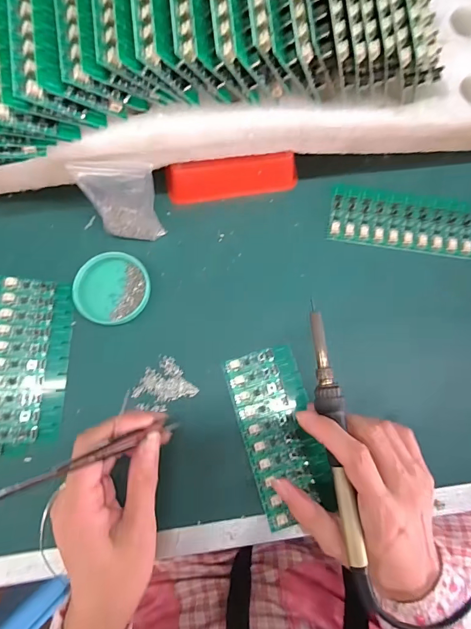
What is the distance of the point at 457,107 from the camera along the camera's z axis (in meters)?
0.310

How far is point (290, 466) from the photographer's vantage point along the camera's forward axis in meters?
0.306

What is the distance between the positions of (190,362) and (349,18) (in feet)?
0.913

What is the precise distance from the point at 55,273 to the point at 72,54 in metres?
0.182

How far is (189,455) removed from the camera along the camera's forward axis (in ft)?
1.030

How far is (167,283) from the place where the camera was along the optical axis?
346 millimetres

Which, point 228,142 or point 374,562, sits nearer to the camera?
point 374,562

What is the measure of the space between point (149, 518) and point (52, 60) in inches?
12.10

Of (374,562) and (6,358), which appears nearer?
(374,562)

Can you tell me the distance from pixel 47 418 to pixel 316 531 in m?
0.233

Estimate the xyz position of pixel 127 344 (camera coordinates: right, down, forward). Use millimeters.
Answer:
(-97, 27, 332)

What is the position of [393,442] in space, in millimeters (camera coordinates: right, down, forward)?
(113, 92, 265)

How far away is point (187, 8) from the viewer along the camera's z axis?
23.5cm

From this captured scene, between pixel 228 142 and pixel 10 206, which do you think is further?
pixel 10 206

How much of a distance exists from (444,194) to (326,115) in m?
0.164

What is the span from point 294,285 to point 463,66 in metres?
0.233

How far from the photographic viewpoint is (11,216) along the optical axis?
371 millimetres

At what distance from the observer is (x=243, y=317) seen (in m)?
0.344

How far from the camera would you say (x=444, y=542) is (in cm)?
43.1

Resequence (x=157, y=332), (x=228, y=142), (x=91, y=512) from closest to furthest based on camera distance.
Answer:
1. (x=91, y=512)
2. (x=228, y=142)
3. (x=157, y=332)

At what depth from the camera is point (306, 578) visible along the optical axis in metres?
0.399

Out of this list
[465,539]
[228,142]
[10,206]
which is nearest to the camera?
[228,142]

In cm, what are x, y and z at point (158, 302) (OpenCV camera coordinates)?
(-7.1, -1.1, 34.1)
